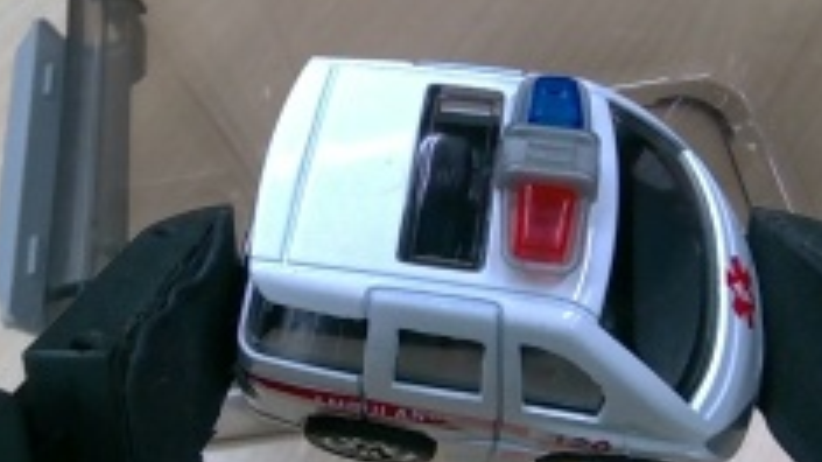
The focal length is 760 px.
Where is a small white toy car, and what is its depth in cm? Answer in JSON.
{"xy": [501, 309], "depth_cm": 8.1}
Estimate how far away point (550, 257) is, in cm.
8.0
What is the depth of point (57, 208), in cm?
16.8
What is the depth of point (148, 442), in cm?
7.3
